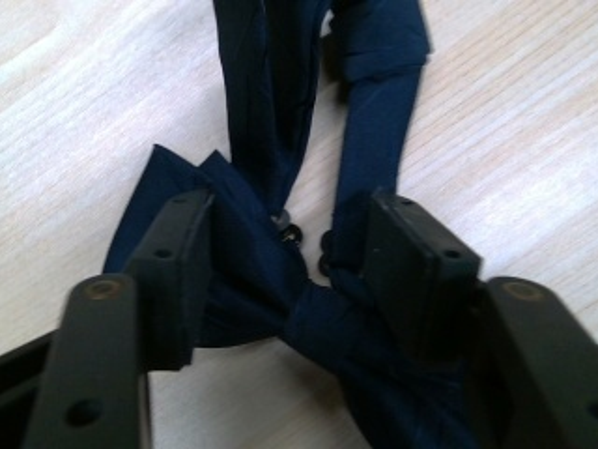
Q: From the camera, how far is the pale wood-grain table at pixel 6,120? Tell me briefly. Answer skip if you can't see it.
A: It's roughly 10.4 cm from the lens.
